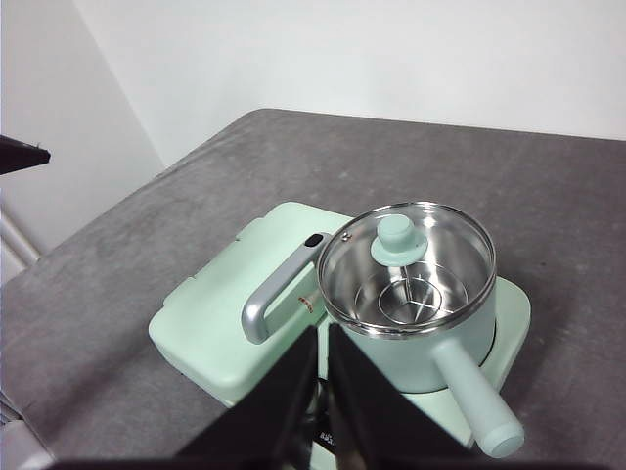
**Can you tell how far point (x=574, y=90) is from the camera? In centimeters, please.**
I'd say 66.9 centimeters.

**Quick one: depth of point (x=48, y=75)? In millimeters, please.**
Its depth is about 1289 millimeters.

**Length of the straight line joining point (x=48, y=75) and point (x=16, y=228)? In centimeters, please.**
About 46.2 centimeters apart.

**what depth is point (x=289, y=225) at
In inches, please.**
Depth: 22.1 inches.

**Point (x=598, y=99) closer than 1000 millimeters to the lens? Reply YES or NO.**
YES.

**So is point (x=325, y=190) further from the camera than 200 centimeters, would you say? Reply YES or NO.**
NO.

